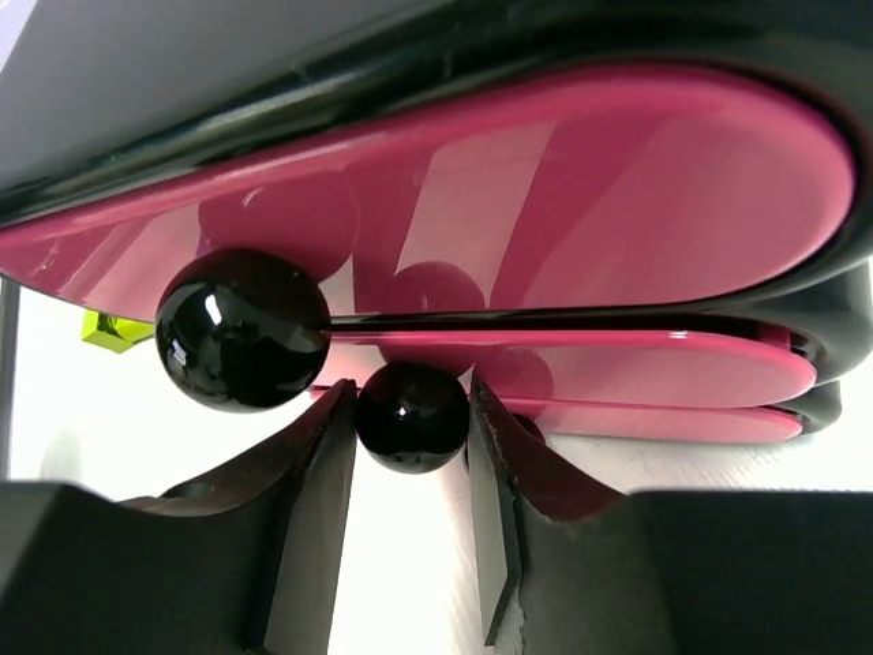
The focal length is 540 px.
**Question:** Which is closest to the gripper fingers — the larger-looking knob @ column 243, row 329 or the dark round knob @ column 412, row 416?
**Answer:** dark round knob

